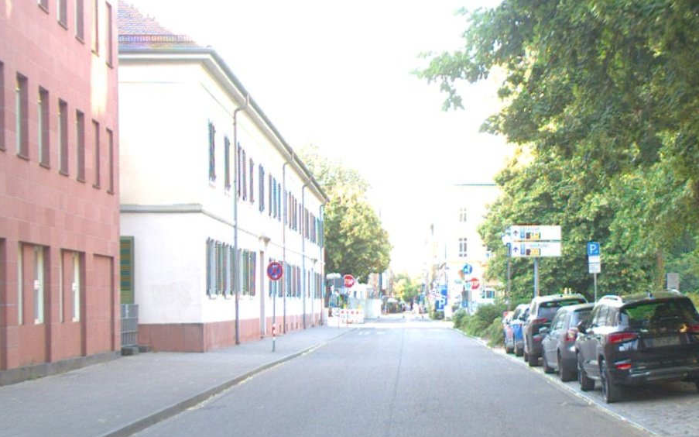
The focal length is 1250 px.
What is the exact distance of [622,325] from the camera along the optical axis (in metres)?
19.4

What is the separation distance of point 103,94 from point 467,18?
14.6 m

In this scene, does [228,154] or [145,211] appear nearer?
[145,211]

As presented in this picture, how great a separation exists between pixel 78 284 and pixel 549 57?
46.4 feet

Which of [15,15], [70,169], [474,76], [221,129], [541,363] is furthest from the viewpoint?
[221,129]

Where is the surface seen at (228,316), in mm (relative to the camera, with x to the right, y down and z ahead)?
(-3979, 3092, 41872)

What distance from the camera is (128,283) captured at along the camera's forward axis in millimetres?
36964

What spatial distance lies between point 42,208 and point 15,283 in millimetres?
2377

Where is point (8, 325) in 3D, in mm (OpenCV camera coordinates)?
(-6131, 1862, 23242)

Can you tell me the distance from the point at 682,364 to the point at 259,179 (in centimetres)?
3325

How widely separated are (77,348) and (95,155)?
463 centimetres

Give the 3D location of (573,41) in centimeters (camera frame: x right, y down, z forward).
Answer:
(315, -237, 1757)

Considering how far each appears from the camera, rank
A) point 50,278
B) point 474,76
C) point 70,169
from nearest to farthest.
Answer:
point 474,76, point 50,278, point 70,169

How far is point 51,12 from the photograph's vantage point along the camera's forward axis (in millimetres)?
26625

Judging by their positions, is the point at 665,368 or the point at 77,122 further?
the point at 77,122

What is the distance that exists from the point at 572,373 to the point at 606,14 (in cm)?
1314

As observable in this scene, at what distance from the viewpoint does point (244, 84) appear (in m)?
42.5

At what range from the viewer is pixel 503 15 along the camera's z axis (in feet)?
58.2

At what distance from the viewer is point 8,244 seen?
23330 mm

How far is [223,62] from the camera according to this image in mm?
38446

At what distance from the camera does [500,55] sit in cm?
1813

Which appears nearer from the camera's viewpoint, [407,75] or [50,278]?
[407,75]

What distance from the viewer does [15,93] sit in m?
24.0
